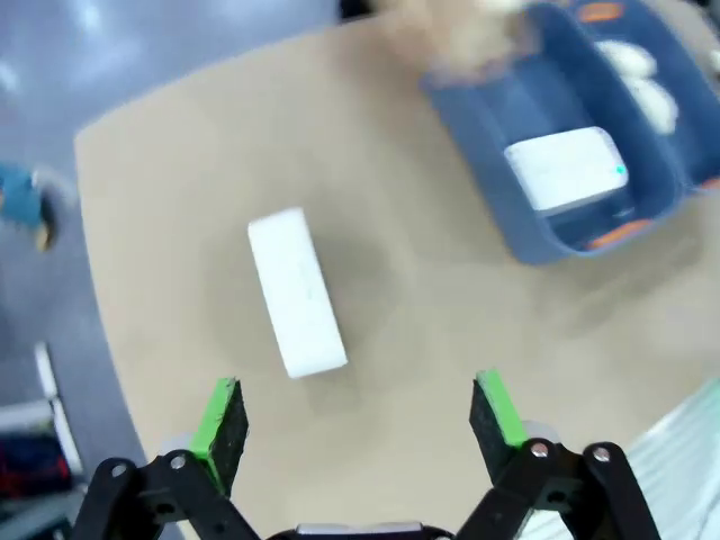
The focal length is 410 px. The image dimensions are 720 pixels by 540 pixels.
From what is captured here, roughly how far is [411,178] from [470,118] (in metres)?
0.090

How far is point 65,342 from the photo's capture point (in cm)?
116.3

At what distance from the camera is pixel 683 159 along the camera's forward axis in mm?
422

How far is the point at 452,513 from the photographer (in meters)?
0.351

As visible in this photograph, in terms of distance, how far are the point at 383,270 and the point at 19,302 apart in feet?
5.085

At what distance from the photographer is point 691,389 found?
379mm

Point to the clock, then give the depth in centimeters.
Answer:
(295, 293), 31.1 centimeters

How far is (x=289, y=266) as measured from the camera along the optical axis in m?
0.315

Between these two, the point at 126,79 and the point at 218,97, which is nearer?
the point at 218,97

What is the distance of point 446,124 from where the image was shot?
410 mm

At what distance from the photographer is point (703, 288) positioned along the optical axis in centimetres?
40.2

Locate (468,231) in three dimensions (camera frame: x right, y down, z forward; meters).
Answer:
(0.109, -0.045, 0.398)

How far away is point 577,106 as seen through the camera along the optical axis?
1.389ft

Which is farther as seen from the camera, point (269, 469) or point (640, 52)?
point (640, 52)

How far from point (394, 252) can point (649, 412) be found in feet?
1.167

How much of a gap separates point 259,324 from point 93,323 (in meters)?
1.149

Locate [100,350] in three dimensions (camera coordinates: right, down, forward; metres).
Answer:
(-0.870, 0.250, 1.166)

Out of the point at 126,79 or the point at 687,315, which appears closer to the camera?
the point at 687,315
